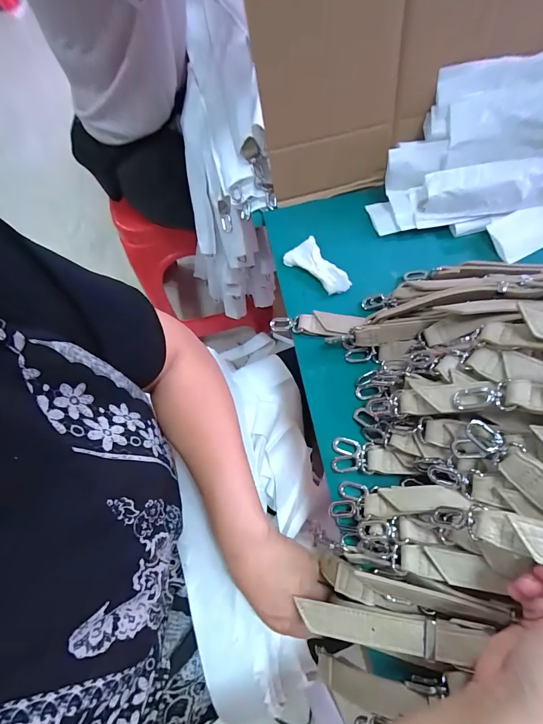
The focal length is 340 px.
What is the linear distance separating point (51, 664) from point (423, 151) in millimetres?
577

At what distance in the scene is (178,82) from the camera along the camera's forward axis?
737 millimetres

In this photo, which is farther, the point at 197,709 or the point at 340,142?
the point at 340,142

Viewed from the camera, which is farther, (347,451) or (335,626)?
(347,451)

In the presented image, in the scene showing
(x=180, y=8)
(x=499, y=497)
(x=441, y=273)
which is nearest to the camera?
(x=499, y=497)

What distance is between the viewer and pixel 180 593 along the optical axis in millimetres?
325

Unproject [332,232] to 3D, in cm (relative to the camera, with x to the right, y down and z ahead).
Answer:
(8.7, -17.0, 48.0)

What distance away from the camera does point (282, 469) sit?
456mm

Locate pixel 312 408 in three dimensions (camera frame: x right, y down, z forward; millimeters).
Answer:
(47, 54, 370)

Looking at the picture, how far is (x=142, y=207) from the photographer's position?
89.9 centimetres

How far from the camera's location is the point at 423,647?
8.93 inches

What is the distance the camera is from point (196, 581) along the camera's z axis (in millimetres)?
329

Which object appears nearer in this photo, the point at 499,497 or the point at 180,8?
the point at 499,497

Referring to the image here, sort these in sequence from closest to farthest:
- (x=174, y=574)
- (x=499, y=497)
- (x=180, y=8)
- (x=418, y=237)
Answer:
(x=499, y=497)
(x=174, y=574)
(x=418, y=237)
(x=180, y=8)

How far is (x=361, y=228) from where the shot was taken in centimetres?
48.6

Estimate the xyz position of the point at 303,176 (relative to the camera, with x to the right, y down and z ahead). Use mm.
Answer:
(56, -284, 570)

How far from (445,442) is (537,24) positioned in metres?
0.545

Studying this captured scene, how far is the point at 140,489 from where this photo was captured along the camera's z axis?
24.0 centimetres

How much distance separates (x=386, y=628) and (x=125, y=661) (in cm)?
18.7

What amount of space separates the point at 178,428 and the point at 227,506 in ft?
0.295

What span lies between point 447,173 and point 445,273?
129mm

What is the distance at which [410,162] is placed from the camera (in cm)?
44.9

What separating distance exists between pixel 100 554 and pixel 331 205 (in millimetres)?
488
